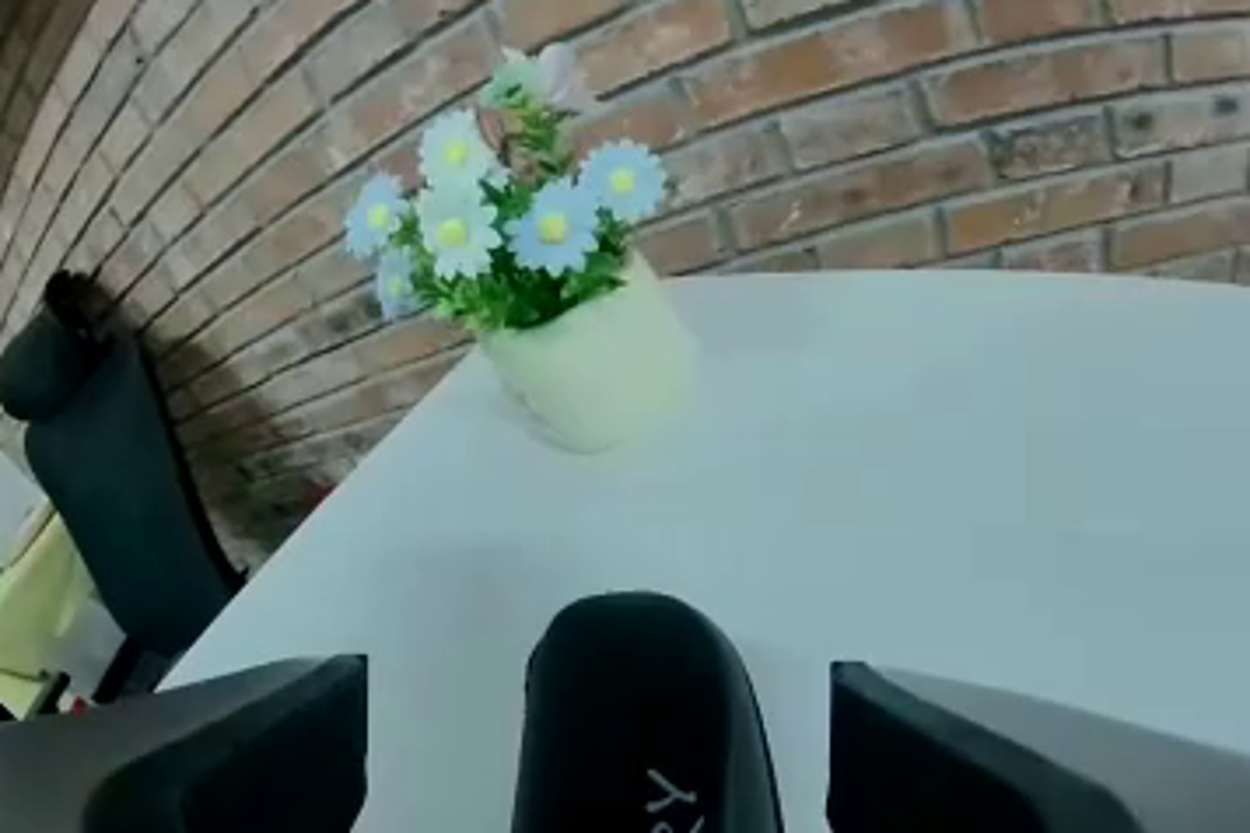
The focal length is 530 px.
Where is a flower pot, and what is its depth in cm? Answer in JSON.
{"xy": [603, 372], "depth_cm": 26.2}
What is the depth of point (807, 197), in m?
0.43
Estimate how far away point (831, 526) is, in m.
0.19
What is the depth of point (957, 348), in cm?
22.2
